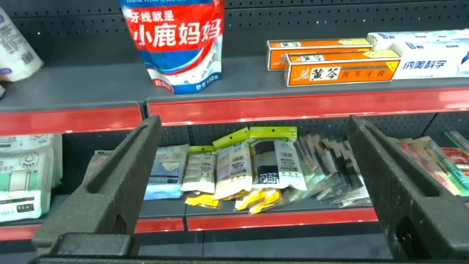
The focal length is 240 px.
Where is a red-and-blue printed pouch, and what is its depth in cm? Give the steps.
Pixel: (174, 40)
Edges: (136, 47), (221, 47)
Size in pixels = 221 - 136 = 85 px
Real size ≈ 13.0 cm
Depth = focal length · real size / size in pixels = 240 · 13.0 / 85 = 36.7 cm
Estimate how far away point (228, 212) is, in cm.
71.7
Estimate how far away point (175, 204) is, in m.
0.733
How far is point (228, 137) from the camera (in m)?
0.829
